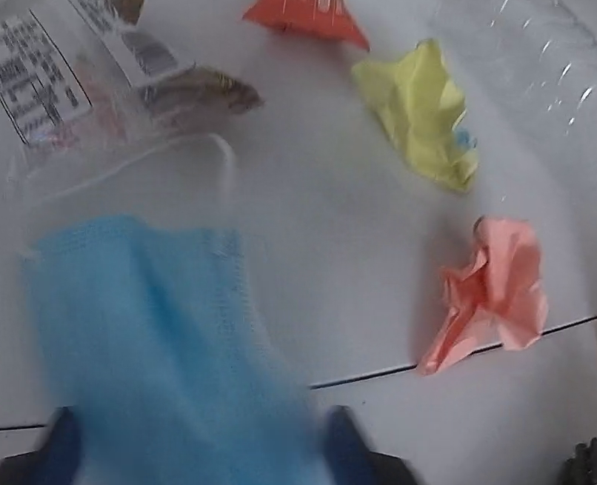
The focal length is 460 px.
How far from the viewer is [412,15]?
23.9cm

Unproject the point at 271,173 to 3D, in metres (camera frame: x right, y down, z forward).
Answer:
(-0.010, -0.026, 0.171)

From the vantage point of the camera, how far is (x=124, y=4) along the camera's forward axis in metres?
0.178

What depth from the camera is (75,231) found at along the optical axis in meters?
0.131

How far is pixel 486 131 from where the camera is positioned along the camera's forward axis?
0.206m

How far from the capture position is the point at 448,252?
6.74 inches

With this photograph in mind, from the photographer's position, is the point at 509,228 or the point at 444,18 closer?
the point at 509,228

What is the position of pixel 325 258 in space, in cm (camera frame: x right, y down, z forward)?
(0.9, 0.5, 16.0)

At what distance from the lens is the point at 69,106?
0.133 meters

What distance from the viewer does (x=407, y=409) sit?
0.466 ft

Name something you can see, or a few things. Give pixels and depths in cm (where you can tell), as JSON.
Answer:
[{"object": "orange packet", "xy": [303, 6], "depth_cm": 19.1}, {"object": "clear labelled bag", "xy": [69, 71]}, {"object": "clear plastic tray", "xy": [545, 49]}, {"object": "light blue face mask", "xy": [195, 406]}]

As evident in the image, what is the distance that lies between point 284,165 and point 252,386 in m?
0.085

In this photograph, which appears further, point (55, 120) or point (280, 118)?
point (280, 118)

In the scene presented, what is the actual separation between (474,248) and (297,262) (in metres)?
0.065

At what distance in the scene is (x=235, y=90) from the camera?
16.2 centimetres

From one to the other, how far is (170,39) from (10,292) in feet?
0.448

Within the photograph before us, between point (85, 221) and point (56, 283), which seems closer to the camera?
point (56, 283)

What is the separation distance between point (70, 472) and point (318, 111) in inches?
6.37
